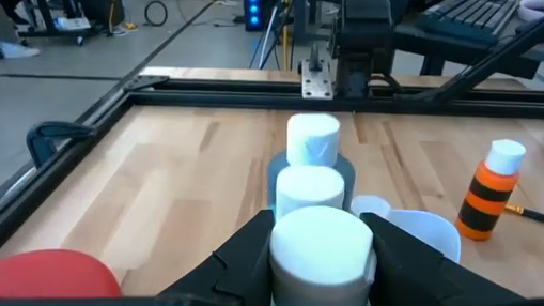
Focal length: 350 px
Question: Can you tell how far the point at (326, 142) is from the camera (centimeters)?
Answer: 17.1

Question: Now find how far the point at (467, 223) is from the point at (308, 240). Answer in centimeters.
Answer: 30.3

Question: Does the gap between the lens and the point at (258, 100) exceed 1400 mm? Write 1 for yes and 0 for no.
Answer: 0

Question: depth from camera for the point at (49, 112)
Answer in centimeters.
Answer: 236.1

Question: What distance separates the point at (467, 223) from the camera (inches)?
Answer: 12.8

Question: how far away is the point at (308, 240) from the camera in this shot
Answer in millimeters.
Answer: 88

